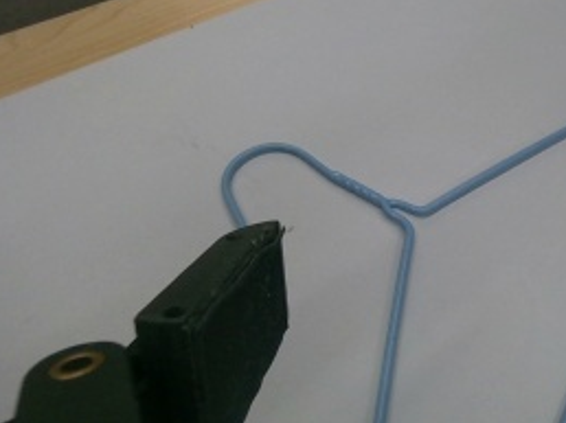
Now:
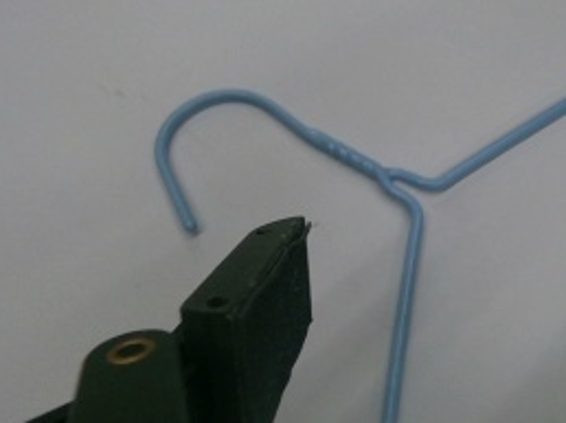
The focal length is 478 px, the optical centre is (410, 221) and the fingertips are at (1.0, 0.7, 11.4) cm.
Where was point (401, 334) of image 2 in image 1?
[393, 335]
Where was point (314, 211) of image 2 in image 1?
[333, 232]
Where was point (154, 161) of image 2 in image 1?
[220, 195]
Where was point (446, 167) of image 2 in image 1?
[433, 198]
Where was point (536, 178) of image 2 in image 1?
[501, 209]
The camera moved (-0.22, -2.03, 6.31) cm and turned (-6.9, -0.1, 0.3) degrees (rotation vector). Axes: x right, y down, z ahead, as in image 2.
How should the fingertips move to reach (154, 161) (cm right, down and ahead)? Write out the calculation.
Same point in image 1: (220, 195)
Lens distortion: small
With the camera's turn undone = (220, 195) rotated by (6.9, 0.1, -0.3) degrees = (218, 138)
Disparity in x = 218 - 154 = 64 px
Pixels from centre = 218 - 410 = -192 px
Depth = (focal length × move right - pixels from centre × move ahead) / disparity = (478 × (-0.22) - (-192) × 6.31) / 64 = (-105.16 - (-1211.52)) / 64 = 1106.36 / 64 = 17.3 cm
Right of the camera = (x - centre x) × depth / focal length = (154 - 410) × 17.3 / 478 = -9.3 cm
Down from the camera = (y - centre y) × depth / focal length = (161 - 221) × 17.3 / 478 = -2.2 cm
From the fingertips = (right, down, depth) - fingertips = (-9.3, -2.2, 17.3) - (1.0, 0.7, 11.4) = (-10.3, -2.9, 5.9) cm
If I closed now, would that point be between the fingertips? no
